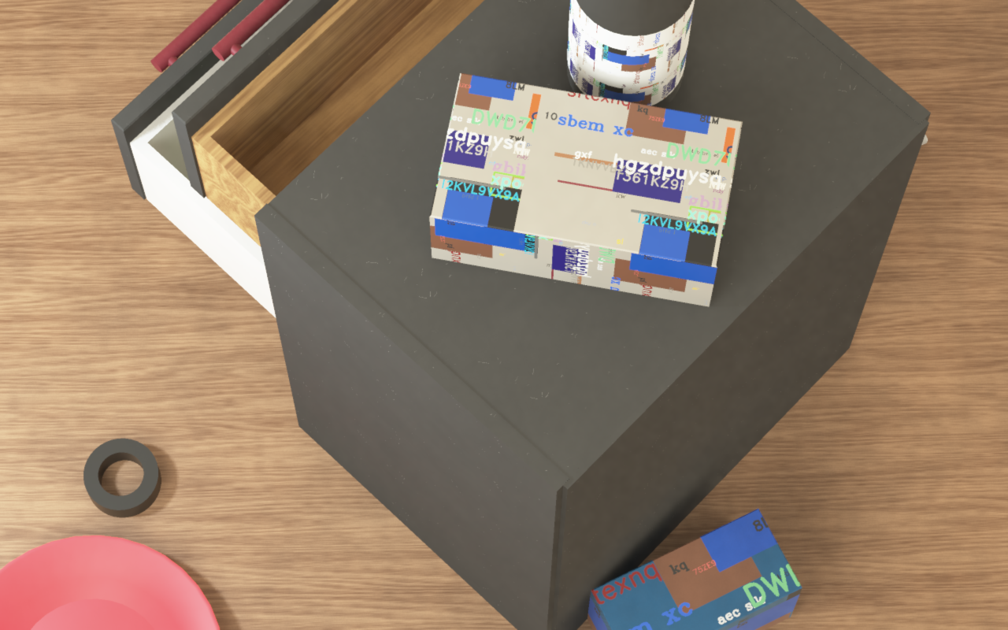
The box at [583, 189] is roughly 0.1 meters across.
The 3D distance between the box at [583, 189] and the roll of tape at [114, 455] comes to 0.6 meters.
